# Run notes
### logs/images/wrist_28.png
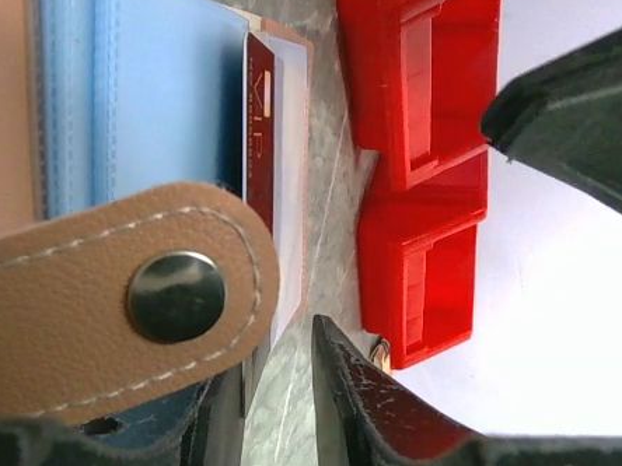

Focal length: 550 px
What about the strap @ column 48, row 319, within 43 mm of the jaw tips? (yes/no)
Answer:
no
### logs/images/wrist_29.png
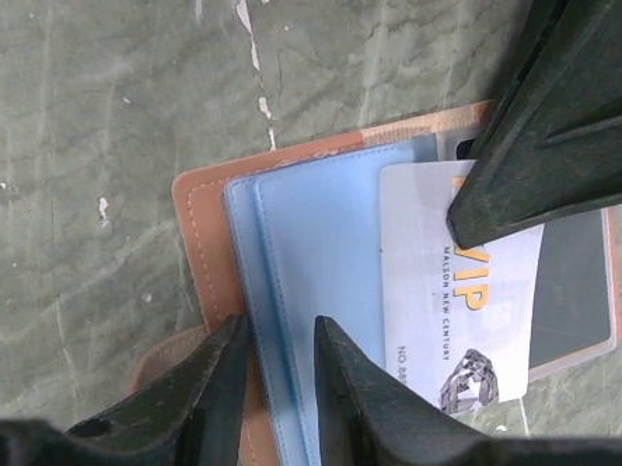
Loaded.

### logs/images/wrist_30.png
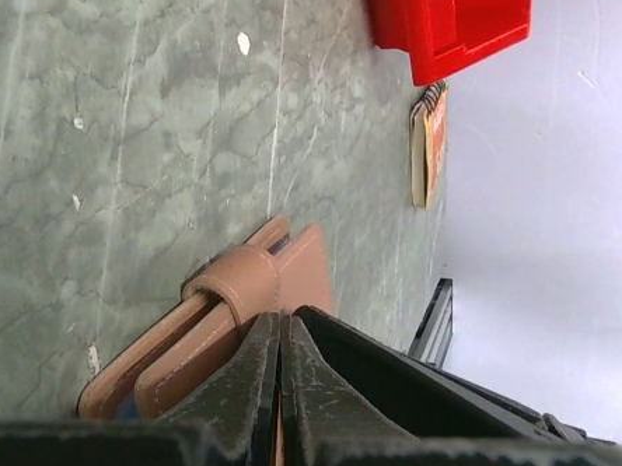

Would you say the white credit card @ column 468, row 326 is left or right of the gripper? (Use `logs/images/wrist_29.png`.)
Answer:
Relative to the gripper, the white credit card @ column 468, row 326 is on the right.
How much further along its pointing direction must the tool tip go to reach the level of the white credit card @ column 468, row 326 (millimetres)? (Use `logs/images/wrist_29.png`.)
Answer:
The gripper's remaining advance to be level with the white credit card @ column 468, row 326 is 17 mm.
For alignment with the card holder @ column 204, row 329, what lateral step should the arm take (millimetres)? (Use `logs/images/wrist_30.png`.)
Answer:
Relative to the jaws, the side-to-side position of the card holder @ column 204, row 329 is 20 mm left.
